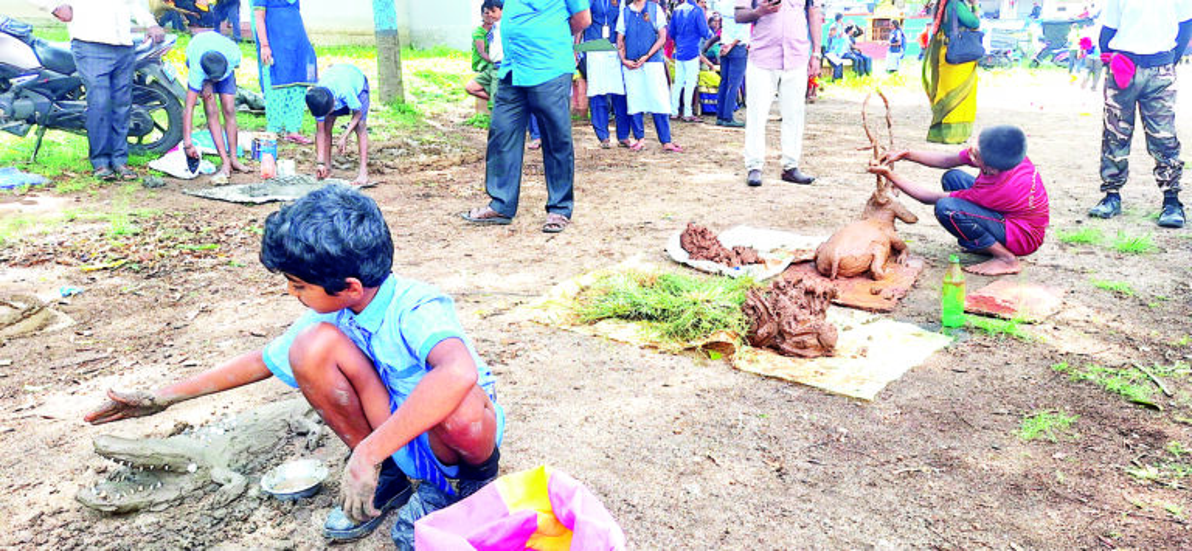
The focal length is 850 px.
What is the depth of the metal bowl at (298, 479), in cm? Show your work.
Opposite edges: (260, 487), (329, 472)
Actual size ≈ 20.7 cm
Size in pixels = sqrt((329 - 260)^2 + (487 - 472)^2) = 71 px
Depth = focal length * actual size / size in pixels = 850 * 20.7 / 71 = 247.8 cm
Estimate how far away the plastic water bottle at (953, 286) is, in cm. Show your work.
Opposite edges: (954, 254), (952, 329)
Actual size ≈ 32.6 cm
Size in pixels = sqrt((954 - 952)^2 + (329 - 254)^2) = 75 px
Depth = focal length * actual size / size in pixels = 850 * 32.6 / 75 = 369.5 cm
